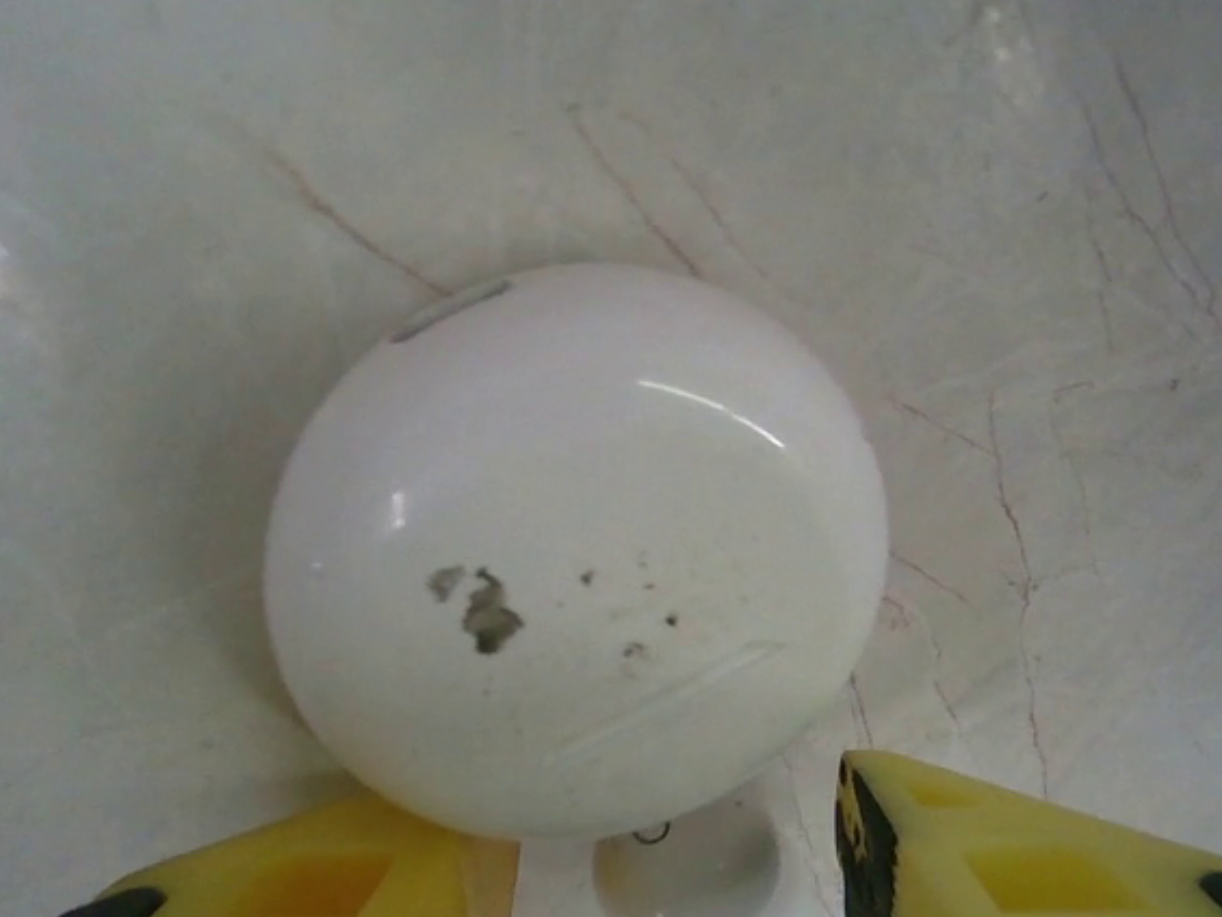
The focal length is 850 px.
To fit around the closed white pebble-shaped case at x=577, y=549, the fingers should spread 47 millimeters.
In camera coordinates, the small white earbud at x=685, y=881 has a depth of 108 millimeters.
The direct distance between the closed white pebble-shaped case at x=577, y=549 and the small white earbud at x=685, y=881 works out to 68 millimeters.
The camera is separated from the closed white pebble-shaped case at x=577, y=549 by 60 millimeters.
